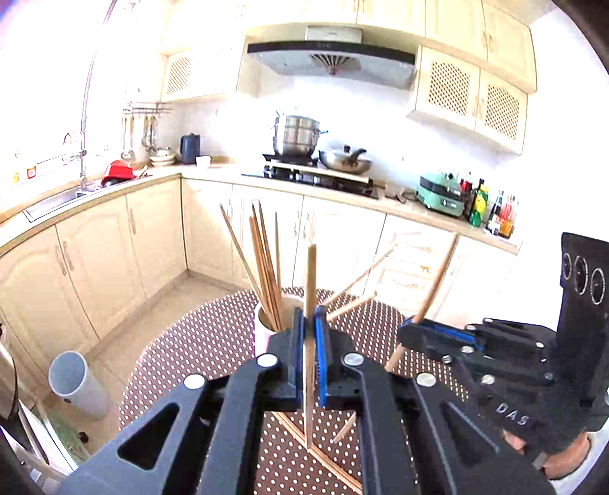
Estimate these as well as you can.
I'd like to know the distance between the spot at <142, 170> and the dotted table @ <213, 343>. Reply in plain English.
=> Somewhere around 1.61 m.
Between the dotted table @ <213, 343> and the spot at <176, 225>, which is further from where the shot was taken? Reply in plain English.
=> The spot at <176, 225> is further.
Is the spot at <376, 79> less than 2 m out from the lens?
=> yes
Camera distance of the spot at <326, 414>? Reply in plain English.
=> Approximately 0.31 m.
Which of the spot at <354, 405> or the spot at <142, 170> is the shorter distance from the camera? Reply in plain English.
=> The spot at <354, 405>, it seems.
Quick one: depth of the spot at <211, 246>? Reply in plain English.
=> Maybe 1.60 m.
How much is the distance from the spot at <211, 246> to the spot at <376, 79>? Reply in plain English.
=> About 1.72 m, straight-line.
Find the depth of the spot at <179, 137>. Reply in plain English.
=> About 1.87 m.
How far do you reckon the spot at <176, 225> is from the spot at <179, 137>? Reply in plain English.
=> Approximately 1.05 m.
